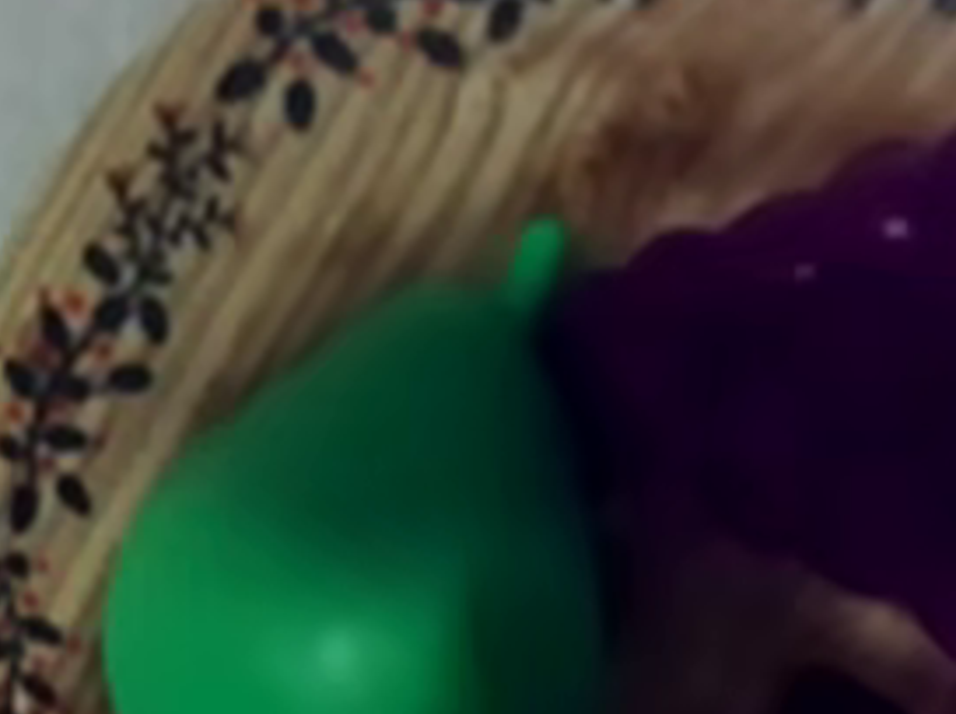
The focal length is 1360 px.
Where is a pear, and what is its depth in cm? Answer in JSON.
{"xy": [344, 628], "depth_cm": 16.4}
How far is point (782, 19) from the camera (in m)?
0.180
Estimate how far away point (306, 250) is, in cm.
21.4
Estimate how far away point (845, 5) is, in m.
0.176
